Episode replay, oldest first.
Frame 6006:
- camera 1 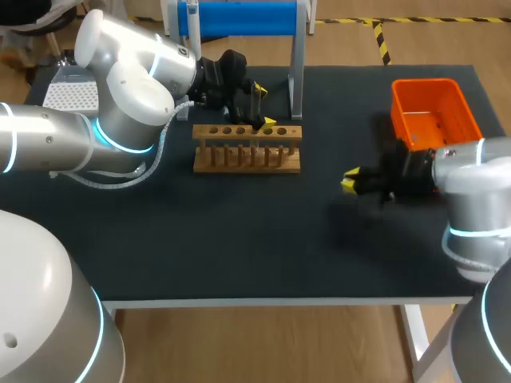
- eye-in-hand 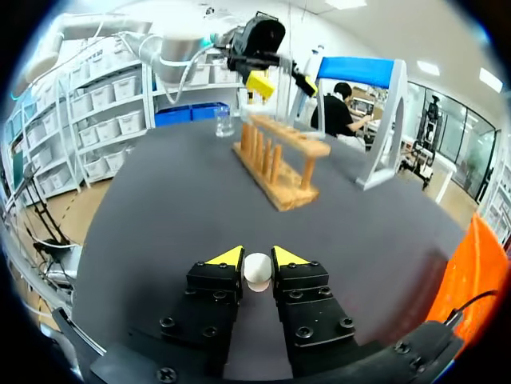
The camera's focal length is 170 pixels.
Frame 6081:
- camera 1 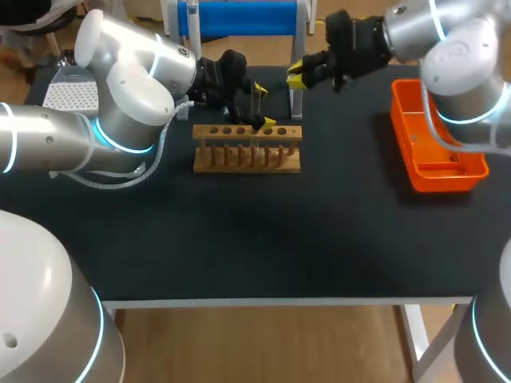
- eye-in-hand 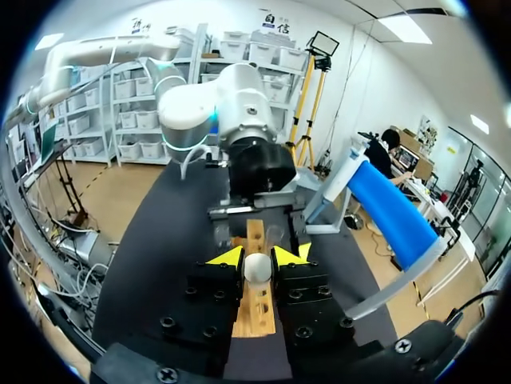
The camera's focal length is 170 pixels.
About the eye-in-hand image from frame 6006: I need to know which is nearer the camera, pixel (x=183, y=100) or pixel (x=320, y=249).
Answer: pixel (x=320, y=249)
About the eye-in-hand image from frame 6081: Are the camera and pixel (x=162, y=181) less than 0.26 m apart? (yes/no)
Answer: no
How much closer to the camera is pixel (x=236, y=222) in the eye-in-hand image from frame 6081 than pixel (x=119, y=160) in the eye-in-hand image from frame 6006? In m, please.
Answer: 1.046 m
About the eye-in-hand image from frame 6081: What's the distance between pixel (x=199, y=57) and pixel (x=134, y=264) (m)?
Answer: 1.820 m
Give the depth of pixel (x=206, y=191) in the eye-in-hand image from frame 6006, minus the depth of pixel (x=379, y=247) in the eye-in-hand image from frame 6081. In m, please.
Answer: -1.167 m
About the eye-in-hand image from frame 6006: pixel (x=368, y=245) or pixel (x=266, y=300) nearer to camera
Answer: pixel (x=266, y=300)
